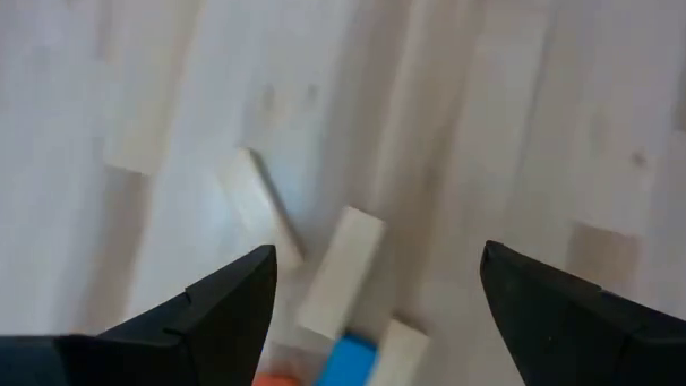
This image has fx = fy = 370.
Distance of the blue block at (343, 369) from the lens (inches)? Number only. -> 8.3
dist the blue block at (343, 369) to point (102, 271) (inches)? Number only. -> 6.3
Compute the norm of the vector from point (256, 180) to point (428, 207). I need it in inches. Number only. -> 4.3
How far off is point (102, 271) from whoever took this picture (inches)? Number only. -> 8.8
does the camera sit more than 21 inches from point (530, 68)
Reply YES or NO. -> NO
